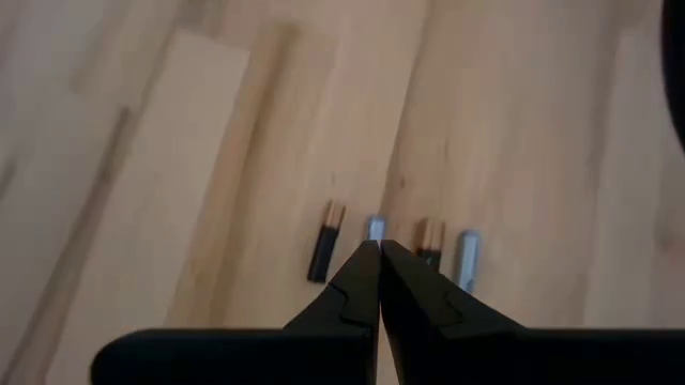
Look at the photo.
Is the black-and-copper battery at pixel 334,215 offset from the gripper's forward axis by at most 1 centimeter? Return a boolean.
false
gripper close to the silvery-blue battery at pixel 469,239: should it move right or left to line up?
right
